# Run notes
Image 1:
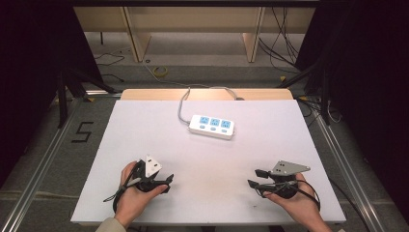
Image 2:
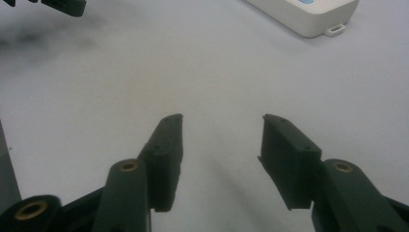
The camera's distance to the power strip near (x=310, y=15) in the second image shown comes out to 21 centimetres.
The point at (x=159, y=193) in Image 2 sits 7 centimetres from the camera.
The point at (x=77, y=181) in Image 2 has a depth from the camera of 15 centimetres.
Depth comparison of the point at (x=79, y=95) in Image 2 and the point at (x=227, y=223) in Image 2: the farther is the point at (x=79, y=95) in Image 2.
